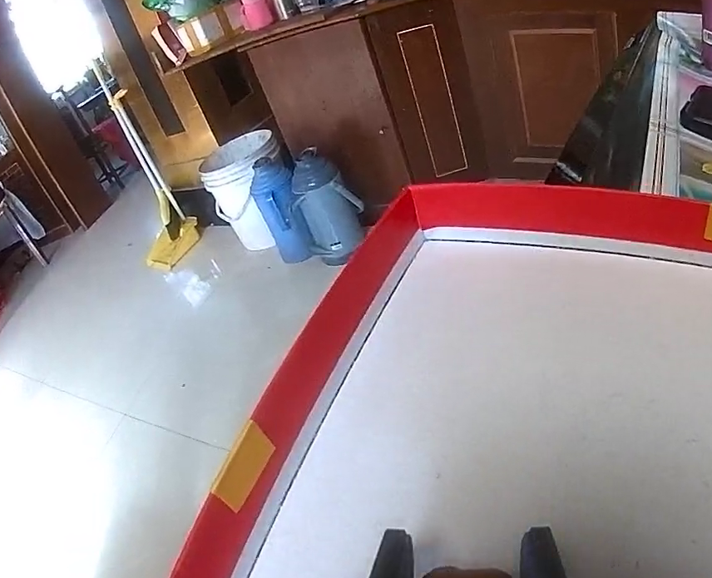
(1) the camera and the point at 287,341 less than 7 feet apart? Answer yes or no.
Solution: Yes
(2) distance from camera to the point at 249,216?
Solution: 5.9 feet
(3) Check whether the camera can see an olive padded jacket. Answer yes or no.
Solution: No
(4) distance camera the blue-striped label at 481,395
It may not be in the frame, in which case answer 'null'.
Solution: null
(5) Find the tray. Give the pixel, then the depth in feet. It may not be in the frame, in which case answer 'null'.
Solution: 306,372, 0.6 feet
